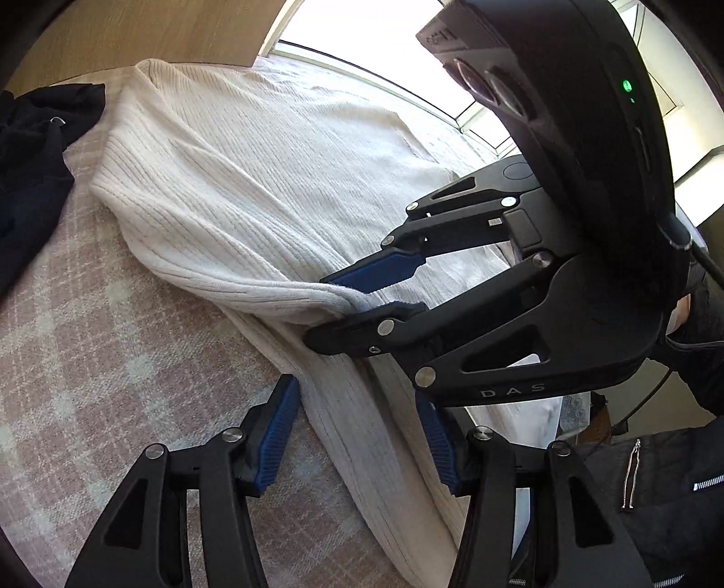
- more remote of point (336, 166) and point (323, 297): point (336, 166)
- more remote of point (276, 104) and point (156, 284): point (276, 104)
- line length point (259, 317) to point (276, 104) (centimetres): 26.9
- depth to point (143, 218) (centimetres): 10.9
- distance point (364, 509) to point (336, 166) (centimetres): 28.5
- point (364, 509) depth estimate (centimetres): 12.8
- depth to point (259, 317) (centimetres): 14.0
